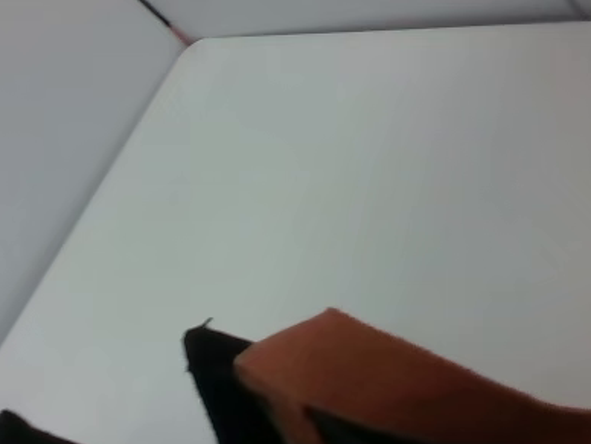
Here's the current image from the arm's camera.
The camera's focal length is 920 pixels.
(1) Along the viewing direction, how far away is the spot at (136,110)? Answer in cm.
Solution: 84.2
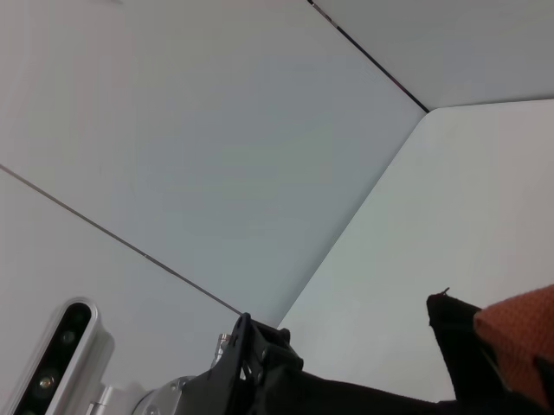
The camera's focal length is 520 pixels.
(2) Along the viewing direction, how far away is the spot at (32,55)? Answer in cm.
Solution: 62.1
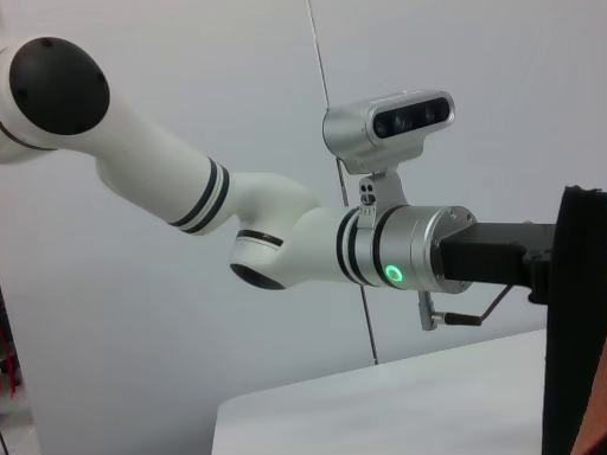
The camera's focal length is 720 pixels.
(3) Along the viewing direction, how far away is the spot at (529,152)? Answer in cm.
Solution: 85.5
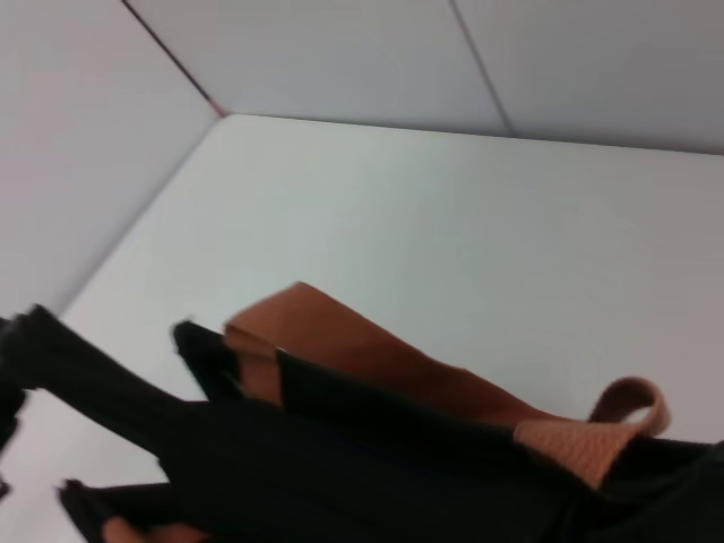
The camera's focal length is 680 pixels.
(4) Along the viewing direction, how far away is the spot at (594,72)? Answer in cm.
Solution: 46.8
